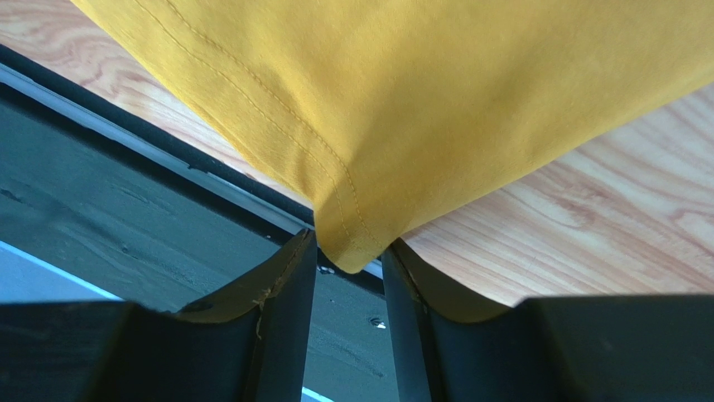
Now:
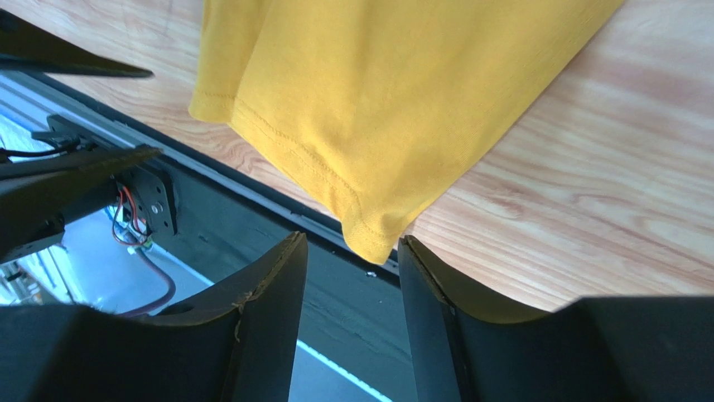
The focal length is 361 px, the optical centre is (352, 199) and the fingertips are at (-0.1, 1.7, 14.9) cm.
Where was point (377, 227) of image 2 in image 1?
[373, 220]
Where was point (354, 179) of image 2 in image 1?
[345, 141]
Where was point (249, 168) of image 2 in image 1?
[113, 88]
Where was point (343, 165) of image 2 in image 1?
[329, 116]
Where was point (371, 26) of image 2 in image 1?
out of view
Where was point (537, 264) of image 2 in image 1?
[576, 280]
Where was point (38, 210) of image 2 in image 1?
out of view
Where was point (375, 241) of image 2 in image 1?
[365, 238]
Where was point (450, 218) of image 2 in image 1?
[481, 215]
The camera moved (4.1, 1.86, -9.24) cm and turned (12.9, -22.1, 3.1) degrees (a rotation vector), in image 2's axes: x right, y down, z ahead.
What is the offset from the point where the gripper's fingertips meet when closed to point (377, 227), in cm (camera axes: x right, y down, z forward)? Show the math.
Match in image 1: (373, 220)
Lens distortion: small
With the camera's turn undone = (373, 220) rotated by (-12.9, 22.1, -3.1) degrees = (532, 307)
Disparity in x = 532 - 377 = 155 px
Pixels from centre = 532 - 352 = 180 px
Depth = (focal length * move right - pixels from centre * move ahead) / disparity = (361 * 4.1 - 180 * (-9.24)) / 155 = (1480.1 - (-1663.2)) / 155 = 3143.3 / 155 = 20.3 cm
Right of the camera = (x - centre x) * depth / focal length = (377 - 352) * 20.3 / 361 = 1.4 cm
Down from the camera = (y - centre y) * depth / focal length = (227 - 199) * 20.3 / 361 = 1.6 cm
From the fingertips = (right, down, depth) - fingertips = (1.4, 1.6, 20.3) - (-0.1, 1.7, 14.9) = (1.5, -0.1, 5.4) cm
Is that point where the fingertips would close? no
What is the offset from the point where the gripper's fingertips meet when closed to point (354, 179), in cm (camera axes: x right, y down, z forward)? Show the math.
Match in image 1: (345, 141)
Lens distortion: small
With the camera's turn undone = (345, 141) rotated by (-12.9, 22.1, -3.1) degrees = (489, 219)
Disparity in x = 489 - 354 = 135 px
Pixels from centre = 489 - 352 = 137 px
Depth = (focal length * move right - pixels from centre * move ahead) / disparity = (361 * 4.1 - 137 * (-9.24)) / 135 = (1480.1 - (-1265.88)) / 135 = 2745.98 / 135 = 20.3 cm
Right of the camera = (x - centre x) * depth / focal length = (354 - 352) * 20.3 / 361 = 0.1 cm
Down from the camera = (y - centre y) * depth / focal length = (179 - 199) * 20.3 / 361 = -1.1 cm
From the fingertips = (right, down, depth) - fingertips = (0.1, -1.1, 20.3) - (-0.1, 1.7, 14.9) = (0.2, -2.8, 5.4) cm
Is that point where the fingertips would close? no
